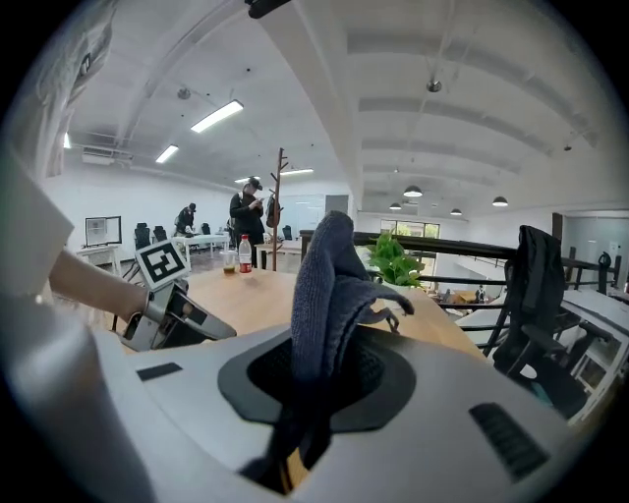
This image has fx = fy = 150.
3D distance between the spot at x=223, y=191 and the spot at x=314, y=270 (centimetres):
719.0
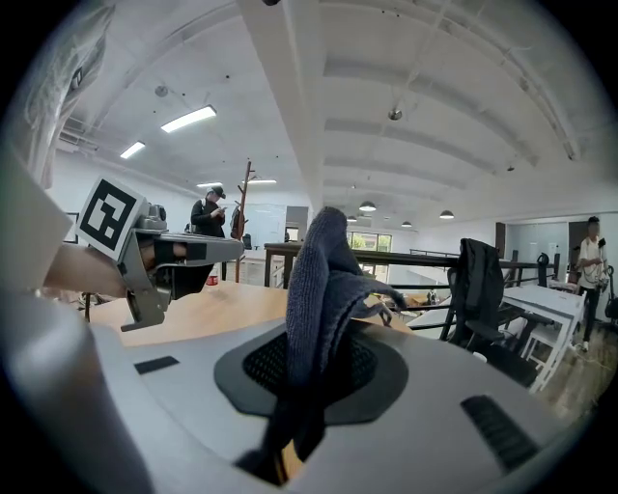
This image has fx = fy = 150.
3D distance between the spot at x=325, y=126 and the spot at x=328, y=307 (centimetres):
391.5
